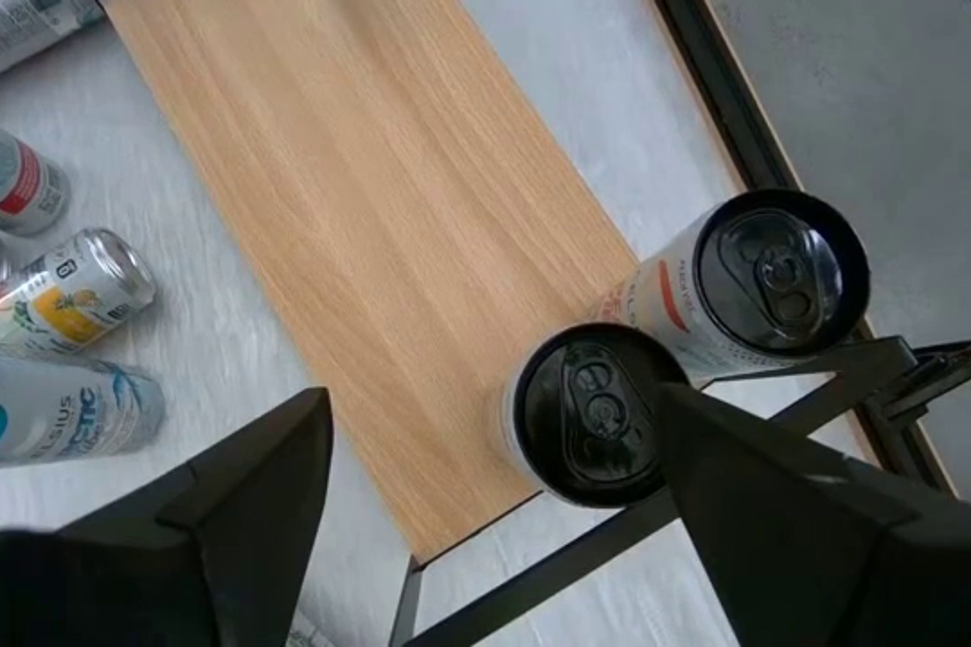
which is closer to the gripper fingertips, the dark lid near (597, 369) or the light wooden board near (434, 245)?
The dark lid.
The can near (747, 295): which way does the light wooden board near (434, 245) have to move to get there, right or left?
Right.
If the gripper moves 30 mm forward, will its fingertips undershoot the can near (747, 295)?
Yes.
